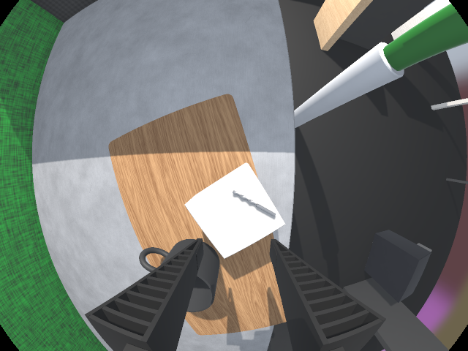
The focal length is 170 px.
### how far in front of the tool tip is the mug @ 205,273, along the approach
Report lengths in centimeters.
3.7 cm.

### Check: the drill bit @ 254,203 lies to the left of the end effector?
No.

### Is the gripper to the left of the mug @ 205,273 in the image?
No.

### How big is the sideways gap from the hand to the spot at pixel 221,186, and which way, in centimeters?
1.7 cm left.

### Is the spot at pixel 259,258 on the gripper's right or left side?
Right.

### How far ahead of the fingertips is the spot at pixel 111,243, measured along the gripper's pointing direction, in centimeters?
10.6 cm.

